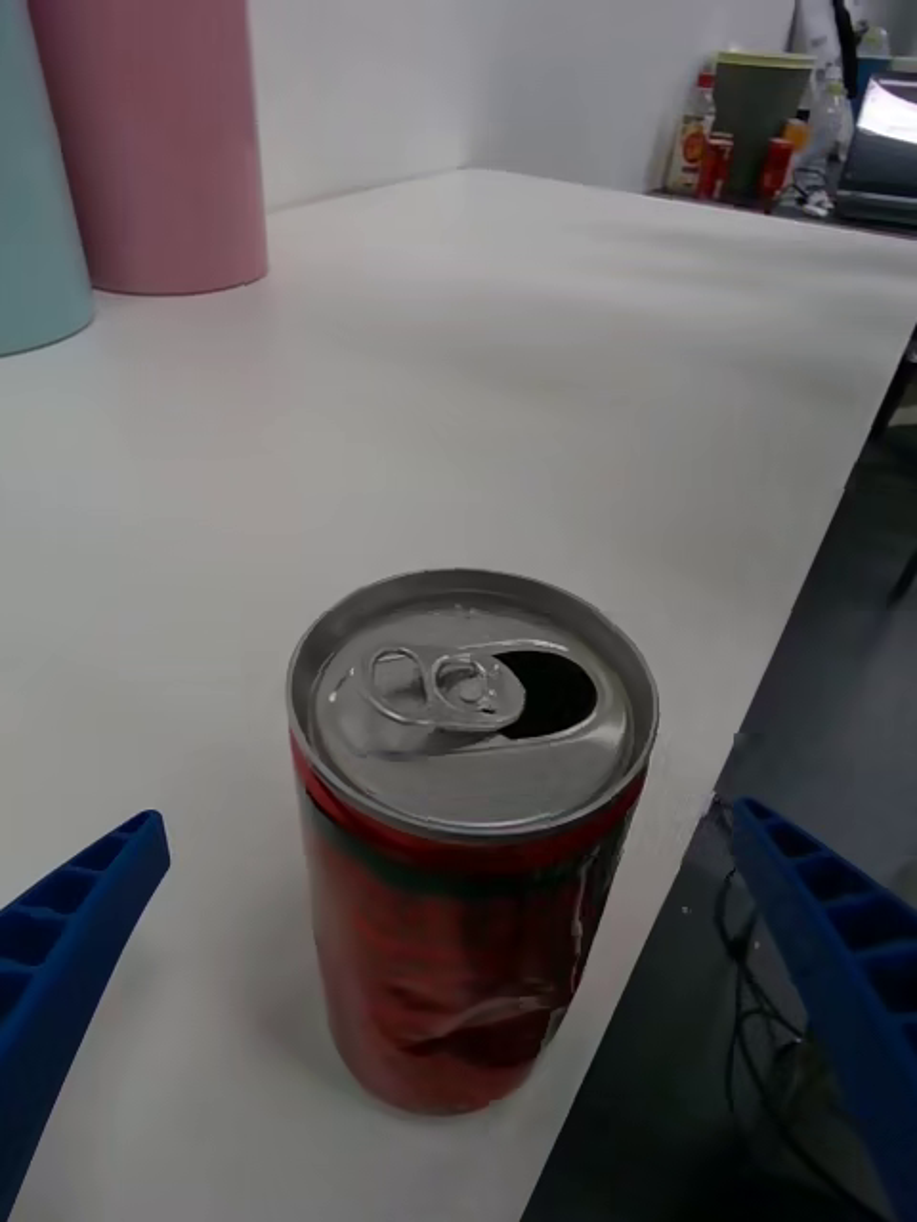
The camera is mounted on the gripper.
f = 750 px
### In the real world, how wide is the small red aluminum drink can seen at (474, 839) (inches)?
1.9 inches

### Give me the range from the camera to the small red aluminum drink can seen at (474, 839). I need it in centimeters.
9.2 centimeters

